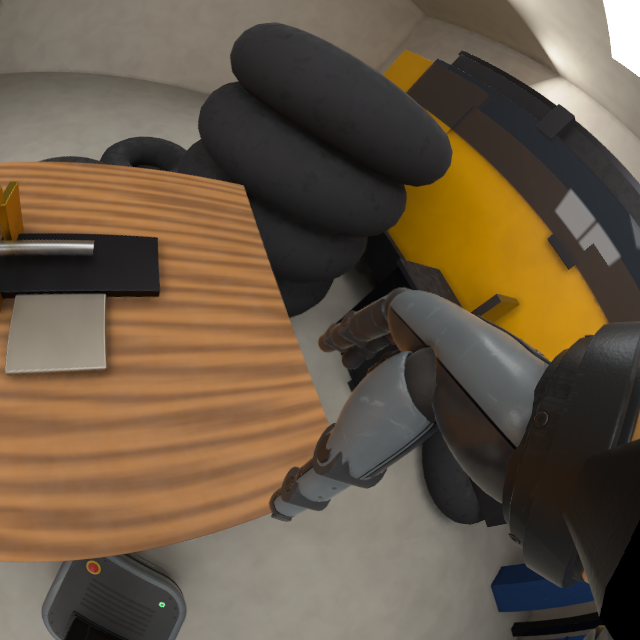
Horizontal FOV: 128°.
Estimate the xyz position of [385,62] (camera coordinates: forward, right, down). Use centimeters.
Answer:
(361.5, 118.1, -464.2)

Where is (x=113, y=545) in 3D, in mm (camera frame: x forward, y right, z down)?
(222, -269, 294)

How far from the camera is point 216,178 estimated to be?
1061mm

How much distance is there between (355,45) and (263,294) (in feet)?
17.450

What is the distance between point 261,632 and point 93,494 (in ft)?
3.870

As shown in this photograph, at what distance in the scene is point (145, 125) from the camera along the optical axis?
205.5 centimetres

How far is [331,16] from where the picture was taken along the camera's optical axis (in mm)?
2667

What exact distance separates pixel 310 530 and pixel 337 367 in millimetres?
990

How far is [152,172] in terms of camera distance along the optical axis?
2.041 ft

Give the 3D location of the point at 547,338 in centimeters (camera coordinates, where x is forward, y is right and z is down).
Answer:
(120.5, 122.2, 9.9)

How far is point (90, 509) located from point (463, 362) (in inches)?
17.50

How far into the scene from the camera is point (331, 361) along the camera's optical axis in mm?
1794

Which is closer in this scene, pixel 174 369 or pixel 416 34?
pixel 174 369

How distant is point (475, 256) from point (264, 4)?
453.0 centimetres

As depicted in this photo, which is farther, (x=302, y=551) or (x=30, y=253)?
(x=302, y=551)

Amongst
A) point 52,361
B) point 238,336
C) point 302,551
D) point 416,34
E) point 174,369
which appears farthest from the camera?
point 416,34

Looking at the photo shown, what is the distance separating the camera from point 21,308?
0.279 meters

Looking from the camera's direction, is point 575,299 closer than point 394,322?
No

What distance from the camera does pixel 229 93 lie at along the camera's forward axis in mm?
875

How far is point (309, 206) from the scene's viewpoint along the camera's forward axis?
3.201 ft

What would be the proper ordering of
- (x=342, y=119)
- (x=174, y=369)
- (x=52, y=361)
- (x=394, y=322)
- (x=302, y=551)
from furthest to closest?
(x=302, y=551) → (x=342, y=119) → (x=174, y=369) → (x=52, y=361) → (x=394, y=322)

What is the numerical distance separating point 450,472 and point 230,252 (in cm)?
171.1

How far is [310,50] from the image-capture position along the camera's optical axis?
1.986ft
